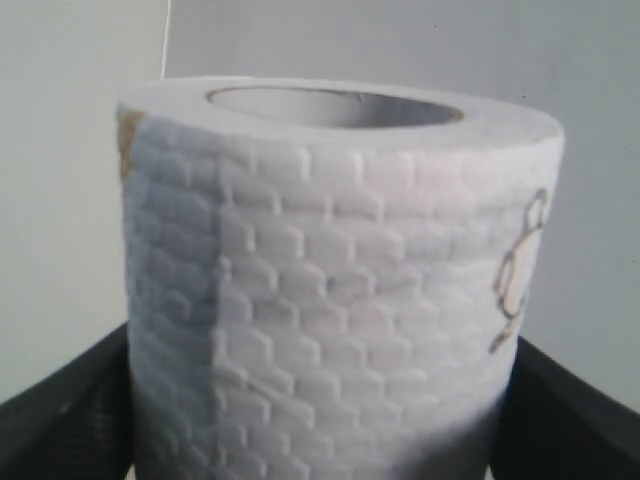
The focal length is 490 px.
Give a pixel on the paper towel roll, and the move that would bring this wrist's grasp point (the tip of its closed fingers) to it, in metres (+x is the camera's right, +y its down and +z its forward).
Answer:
(331, 281), offset (0.002, -0.024, -0.057)

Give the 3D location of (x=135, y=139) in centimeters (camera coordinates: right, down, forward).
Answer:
(-2.4, -1.1, 6.6)

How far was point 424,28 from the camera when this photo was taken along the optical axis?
21.43 inches

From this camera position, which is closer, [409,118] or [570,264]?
[409,118]

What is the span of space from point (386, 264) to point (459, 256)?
0.034 feet

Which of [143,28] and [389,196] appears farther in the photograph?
[143,28]

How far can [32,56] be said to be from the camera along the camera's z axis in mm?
553

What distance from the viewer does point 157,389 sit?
0.254 ft

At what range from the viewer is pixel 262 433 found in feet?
0.220

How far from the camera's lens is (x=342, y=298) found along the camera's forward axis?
63 mm

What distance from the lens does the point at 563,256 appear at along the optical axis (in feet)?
1.586

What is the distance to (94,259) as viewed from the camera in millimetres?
805

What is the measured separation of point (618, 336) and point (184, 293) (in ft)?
1.629

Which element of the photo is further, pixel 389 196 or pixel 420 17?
pixel 420 17

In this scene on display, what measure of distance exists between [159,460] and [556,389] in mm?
65

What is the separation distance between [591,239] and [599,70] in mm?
160

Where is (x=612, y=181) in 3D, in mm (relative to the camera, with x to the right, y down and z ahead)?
(275, -35, 465)

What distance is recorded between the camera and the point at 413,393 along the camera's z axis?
7.0 centimetres
